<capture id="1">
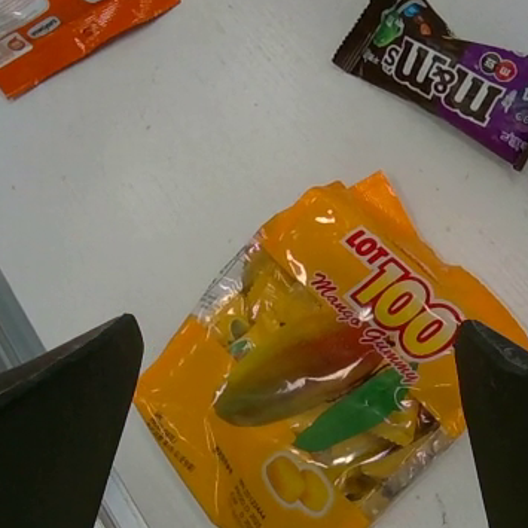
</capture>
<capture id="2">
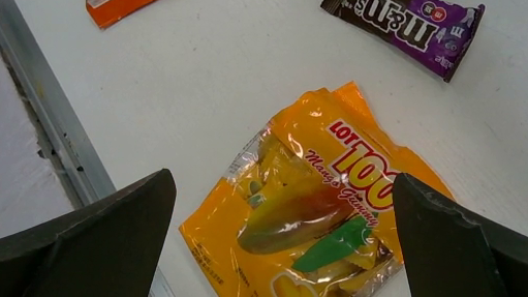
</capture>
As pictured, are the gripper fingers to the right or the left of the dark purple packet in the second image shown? Left.
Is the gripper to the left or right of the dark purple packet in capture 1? Left.
